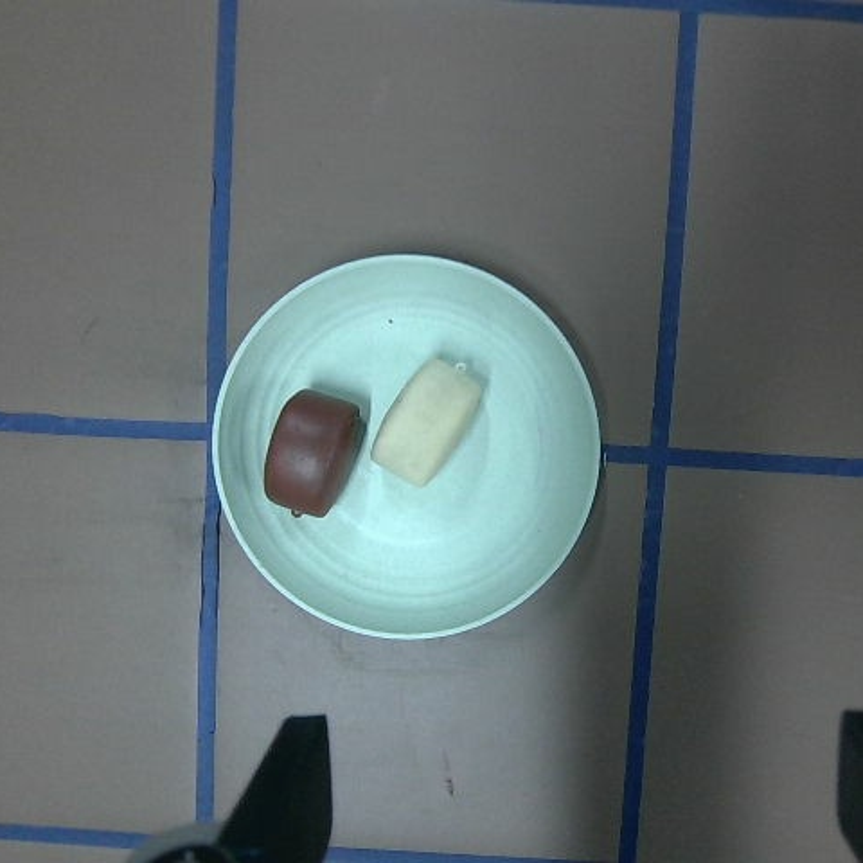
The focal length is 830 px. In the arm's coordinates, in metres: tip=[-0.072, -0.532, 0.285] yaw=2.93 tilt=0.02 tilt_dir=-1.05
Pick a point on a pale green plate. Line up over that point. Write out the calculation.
Pale green plate: at (407, 561)
Where the gripper would land: (544, 491)
Offset right in the image: about -0.075 m
Offset up in the image: about -0.040 m
Image right, in the arm's axes = (cos(yaw), sin(yaw)) = (cos(2.93), sin(2.93)) = (-0.978, 0.210)
Image up, in the arm's axes = (-sin(yaw), cos(yaw)) = (-0.210, -0.978)
Move = offset right * image right + offset up * image up = -0.075 * (-0.978, 0.210) + (-0.040) * (-0.210, -0.978) = (0.082, 0.023) m
New position = tip + move = (-0.072, -0.532) + (0.082, 0.023) = (0.010, -0.509) m
Distance to move = sqrt(0.082^2 + 0.023^2) = 0.085 m
Lined up before the move (within 0.02 m)? 0.085 >= 0.02, so no
